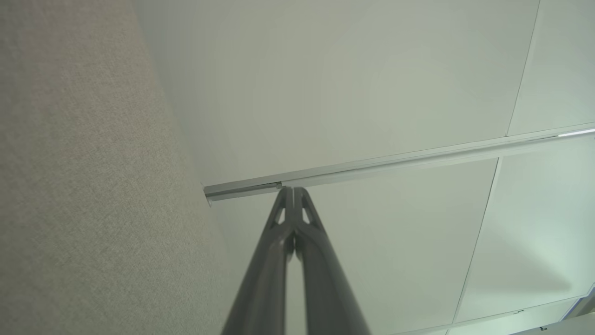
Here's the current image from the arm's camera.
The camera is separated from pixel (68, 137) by 155 millimeters.
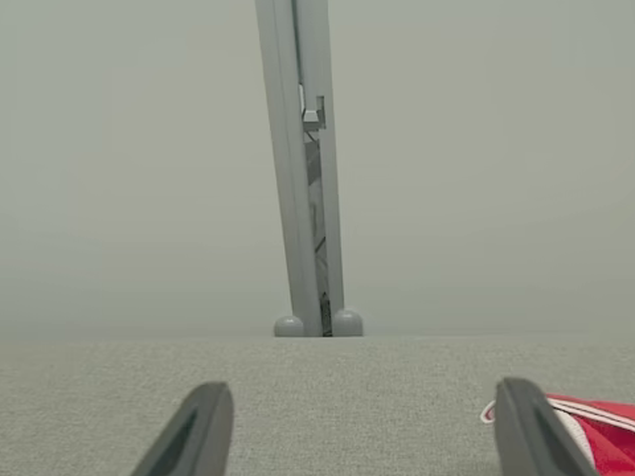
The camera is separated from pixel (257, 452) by 371 millimeters.
